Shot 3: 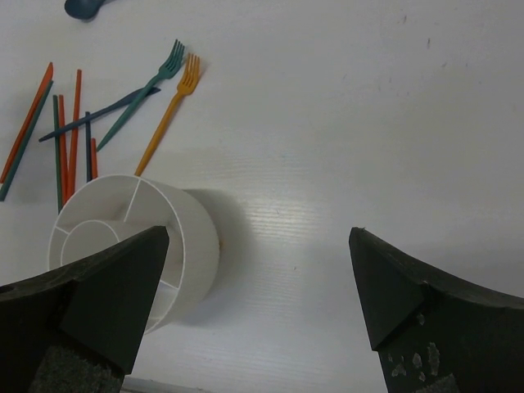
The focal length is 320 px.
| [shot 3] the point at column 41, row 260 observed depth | 42 centimeters |
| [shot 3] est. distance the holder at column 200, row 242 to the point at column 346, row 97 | 21 centimeters |
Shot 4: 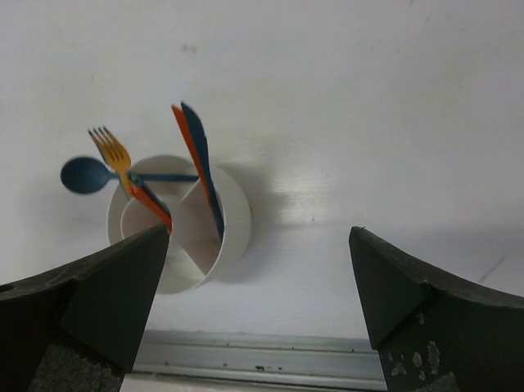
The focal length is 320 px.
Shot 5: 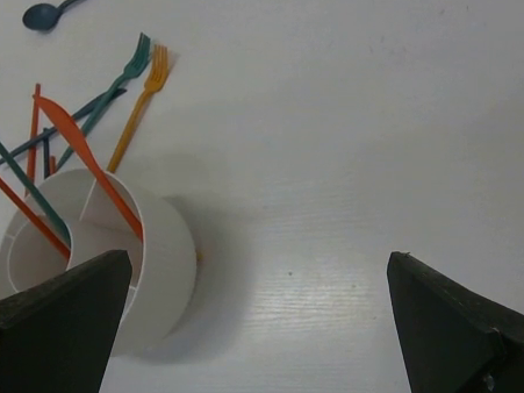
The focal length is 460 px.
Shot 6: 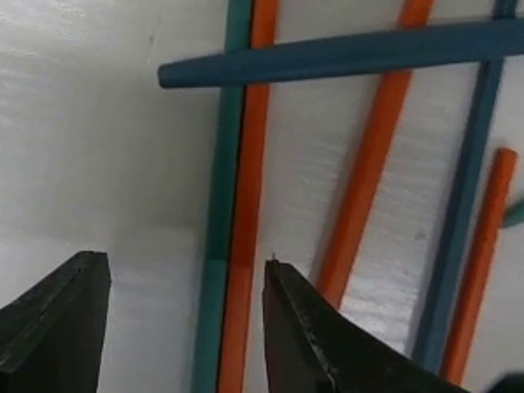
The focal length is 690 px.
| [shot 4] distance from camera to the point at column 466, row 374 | 6 centimeters |
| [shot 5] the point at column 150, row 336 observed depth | 34 centimeters |
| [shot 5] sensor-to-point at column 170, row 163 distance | 45 centimeters |
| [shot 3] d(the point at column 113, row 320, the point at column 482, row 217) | 31 centimeters |
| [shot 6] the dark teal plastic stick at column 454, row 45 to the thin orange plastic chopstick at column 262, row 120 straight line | 4 centimeters |
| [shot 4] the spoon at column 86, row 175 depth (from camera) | 34 centimeters |
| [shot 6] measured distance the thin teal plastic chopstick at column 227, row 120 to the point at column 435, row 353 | 8 centimeters |
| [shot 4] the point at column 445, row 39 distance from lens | 34 centimeters |
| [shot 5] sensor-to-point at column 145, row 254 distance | 31 centimeters |
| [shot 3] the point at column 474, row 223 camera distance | 29 centimeters |
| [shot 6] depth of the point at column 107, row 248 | 16 centimeters |
